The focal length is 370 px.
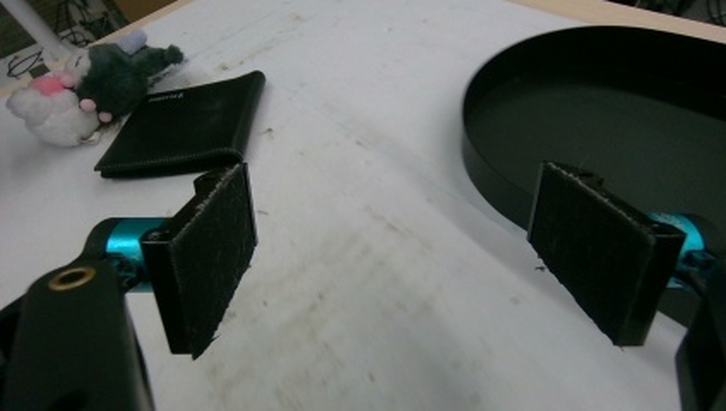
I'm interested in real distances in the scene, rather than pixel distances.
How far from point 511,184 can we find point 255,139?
186 mm

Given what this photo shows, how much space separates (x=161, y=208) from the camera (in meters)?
0.254

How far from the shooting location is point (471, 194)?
213mm

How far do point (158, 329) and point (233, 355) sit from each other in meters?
0.050

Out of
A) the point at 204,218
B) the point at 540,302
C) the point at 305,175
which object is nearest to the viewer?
the point at 204,218

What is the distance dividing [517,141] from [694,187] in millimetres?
90

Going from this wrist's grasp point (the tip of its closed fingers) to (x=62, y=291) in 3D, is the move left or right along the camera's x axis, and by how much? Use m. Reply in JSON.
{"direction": "left", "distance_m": 0.059}

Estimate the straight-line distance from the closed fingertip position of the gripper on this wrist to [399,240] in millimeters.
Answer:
92

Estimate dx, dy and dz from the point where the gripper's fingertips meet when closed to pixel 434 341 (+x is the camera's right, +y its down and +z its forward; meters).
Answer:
(0.024, 0.053, 0.055)

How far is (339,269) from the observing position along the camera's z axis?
199 millimetres

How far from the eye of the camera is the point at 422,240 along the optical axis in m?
0.200

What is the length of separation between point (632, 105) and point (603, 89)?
2.1 centimetres

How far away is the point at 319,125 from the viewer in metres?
0.276

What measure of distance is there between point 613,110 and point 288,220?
21.5 cm

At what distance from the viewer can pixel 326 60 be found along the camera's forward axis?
32.9cm

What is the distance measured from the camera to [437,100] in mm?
269

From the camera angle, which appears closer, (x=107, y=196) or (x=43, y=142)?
(x=107, y=196)

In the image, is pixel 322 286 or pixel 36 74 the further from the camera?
pixel 36 74

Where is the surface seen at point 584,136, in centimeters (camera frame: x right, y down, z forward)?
(13.6, -4.3, 22.5)

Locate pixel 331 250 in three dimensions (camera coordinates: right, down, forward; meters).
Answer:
(-0.017, 0.025, 0.208)

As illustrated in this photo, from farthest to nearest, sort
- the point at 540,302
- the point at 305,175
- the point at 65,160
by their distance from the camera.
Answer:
the point at 65,160 > the point at 305,175 > the point at 540,302

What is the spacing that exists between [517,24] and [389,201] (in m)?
0.207

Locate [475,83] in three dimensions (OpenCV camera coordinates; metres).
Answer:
(0.072, -0.078, 0.233)

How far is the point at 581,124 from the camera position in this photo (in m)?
0.231

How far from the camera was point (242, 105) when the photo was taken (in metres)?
0.285

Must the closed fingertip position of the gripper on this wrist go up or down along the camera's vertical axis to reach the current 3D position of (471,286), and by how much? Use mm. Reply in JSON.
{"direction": "down", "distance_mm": 31}

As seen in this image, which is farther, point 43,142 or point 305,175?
point 43,142
